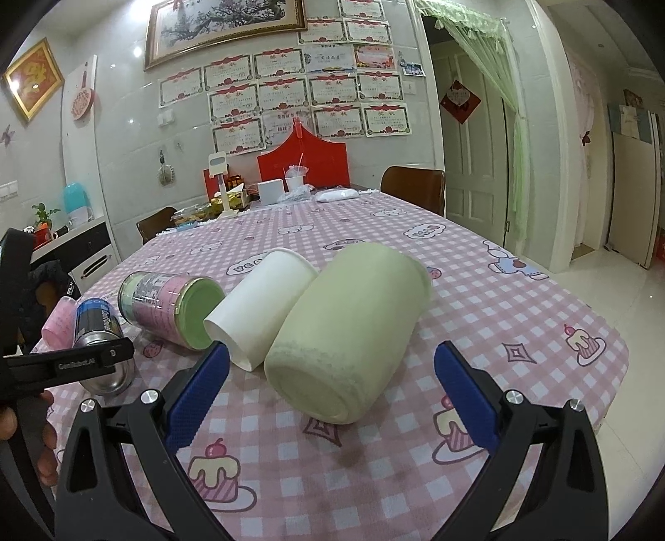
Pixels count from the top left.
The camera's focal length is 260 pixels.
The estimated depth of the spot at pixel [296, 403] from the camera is 135 mm.
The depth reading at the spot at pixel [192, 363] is 200 mm.
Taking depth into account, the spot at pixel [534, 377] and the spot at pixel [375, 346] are 133 mm apart.
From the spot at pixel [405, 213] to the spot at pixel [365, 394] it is 512 mm.
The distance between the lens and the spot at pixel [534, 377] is 132 mm.
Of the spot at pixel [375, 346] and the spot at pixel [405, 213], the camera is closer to the spot at pixel [375, 346].
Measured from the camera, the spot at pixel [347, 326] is 124 mm away.
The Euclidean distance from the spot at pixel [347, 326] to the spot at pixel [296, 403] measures 58 mm.
